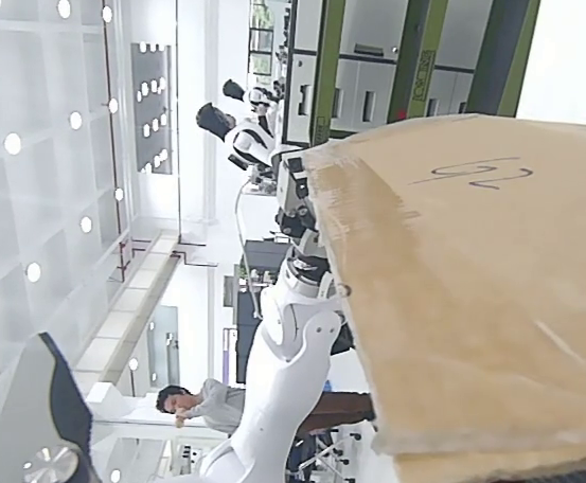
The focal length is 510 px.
How far does the point at (202,181) lie from the point of view of this shot? -> 22.9 ft.
How far does the point at (215,354) lie from the point of view of this shot? -> 22.2 ft.
How far does the point at (318,118) lie from the point of view of this shot? -> 6.2 ft.
How far does the point at (293,112) lie from the point of view of this shot? -> 6.9 ft.
